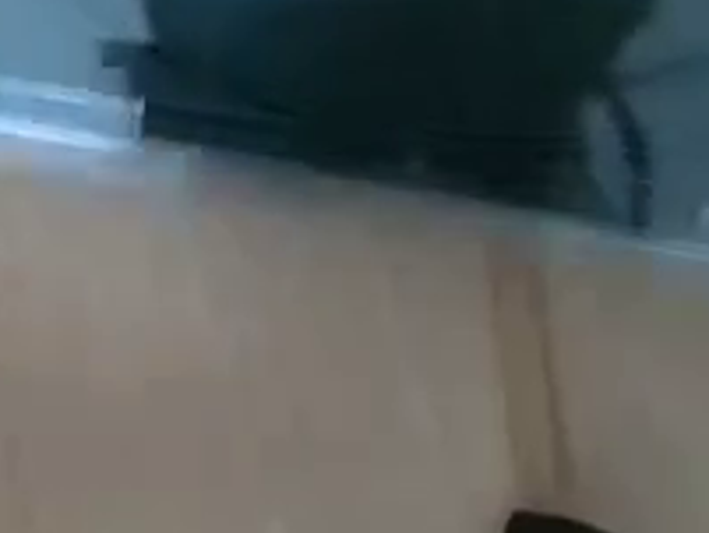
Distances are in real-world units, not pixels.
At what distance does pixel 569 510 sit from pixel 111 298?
0.04 metres

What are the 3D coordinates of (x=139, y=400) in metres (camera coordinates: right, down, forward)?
(-0.019, 0.012, 0.097)

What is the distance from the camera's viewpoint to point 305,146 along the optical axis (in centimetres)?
9.5

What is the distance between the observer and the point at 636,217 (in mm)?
98

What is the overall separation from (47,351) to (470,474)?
3.7cm

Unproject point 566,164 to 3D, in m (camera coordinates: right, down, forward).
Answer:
(0.016, -0.008, 0.097)

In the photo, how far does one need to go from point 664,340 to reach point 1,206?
5.5 centimetres

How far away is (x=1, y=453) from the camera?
9.7 cm

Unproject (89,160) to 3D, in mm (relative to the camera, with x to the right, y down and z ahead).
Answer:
(-22, -9, 94)

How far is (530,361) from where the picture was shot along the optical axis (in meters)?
0.10

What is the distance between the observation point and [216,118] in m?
0.10

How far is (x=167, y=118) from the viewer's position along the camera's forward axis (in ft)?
0.31

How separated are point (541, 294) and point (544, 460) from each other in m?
0.01

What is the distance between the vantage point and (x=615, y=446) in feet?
0.33

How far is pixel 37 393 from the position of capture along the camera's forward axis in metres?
0.10

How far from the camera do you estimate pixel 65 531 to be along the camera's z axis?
9.8 cm

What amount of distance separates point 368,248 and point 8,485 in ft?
0.12
